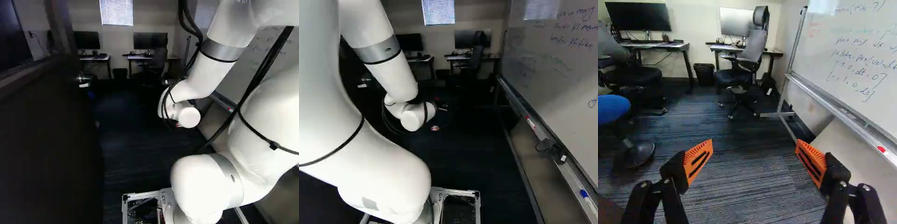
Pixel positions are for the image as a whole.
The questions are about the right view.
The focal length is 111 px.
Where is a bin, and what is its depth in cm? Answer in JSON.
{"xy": [704, 74], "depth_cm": 228.1}
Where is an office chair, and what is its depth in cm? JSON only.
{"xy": [747, 51], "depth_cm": 140.9}
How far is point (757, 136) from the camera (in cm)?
140.8
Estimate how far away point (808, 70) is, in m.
0.97
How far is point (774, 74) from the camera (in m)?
2.42
